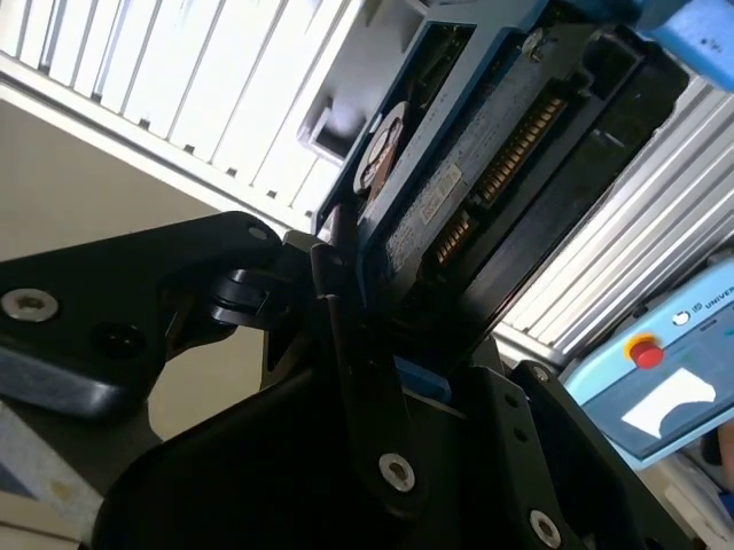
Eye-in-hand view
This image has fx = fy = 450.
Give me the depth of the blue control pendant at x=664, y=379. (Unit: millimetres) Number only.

512

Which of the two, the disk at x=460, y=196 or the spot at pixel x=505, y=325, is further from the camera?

spot at pixel x=505, y=325

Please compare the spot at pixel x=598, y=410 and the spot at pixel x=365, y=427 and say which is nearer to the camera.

spot at pixel x=365, y=427

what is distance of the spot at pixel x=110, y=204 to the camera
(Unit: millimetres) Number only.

418

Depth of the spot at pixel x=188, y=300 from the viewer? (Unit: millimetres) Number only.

91

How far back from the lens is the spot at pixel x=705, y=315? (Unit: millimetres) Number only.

460

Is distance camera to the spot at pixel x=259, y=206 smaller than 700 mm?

yes

